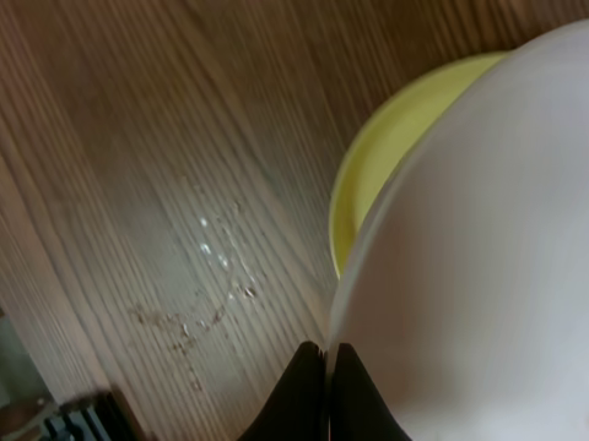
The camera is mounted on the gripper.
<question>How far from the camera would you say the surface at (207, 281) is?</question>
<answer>28.7 cm</answer>
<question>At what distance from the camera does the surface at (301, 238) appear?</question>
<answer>26.2 cm</answer>
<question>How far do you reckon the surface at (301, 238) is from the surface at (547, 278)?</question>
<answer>16.2 cm</answer>
